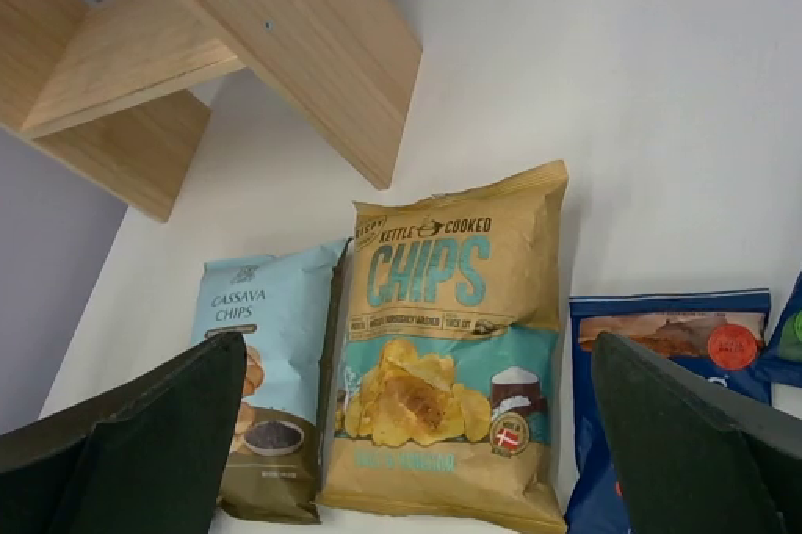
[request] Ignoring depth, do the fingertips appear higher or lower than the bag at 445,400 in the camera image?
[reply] Higher
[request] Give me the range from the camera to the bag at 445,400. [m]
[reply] About 0.44 m
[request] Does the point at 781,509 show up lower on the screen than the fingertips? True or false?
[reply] True
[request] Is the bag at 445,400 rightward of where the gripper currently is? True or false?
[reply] True
